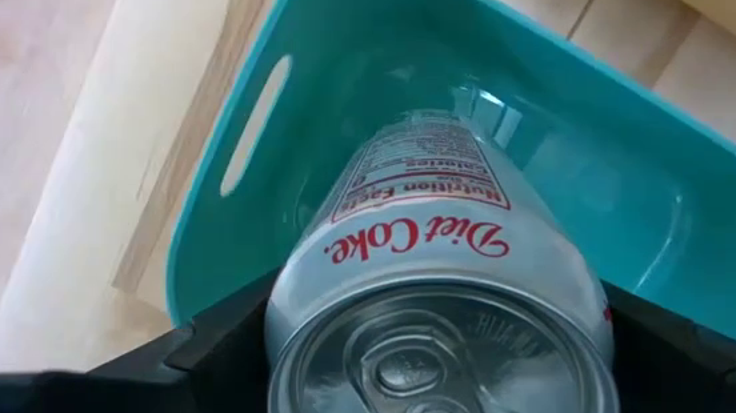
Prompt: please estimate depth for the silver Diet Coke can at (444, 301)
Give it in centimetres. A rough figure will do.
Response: It's about 6 cm away.

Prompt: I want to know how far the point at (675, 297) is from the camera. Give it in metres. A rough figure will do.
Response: 0.19 m or so.

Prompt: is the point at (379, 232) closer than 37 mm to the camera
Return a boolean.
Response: False

